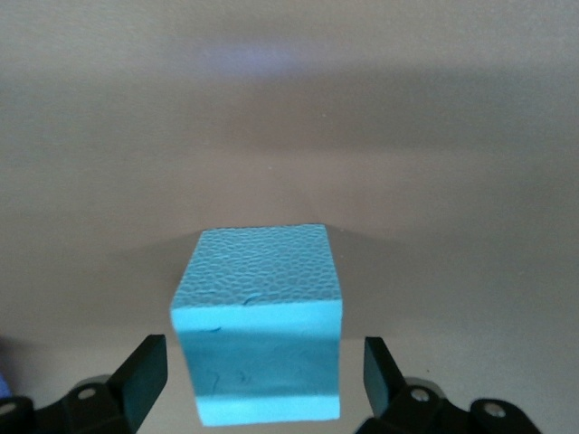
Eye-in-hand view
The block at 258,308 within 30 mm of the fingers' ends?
no
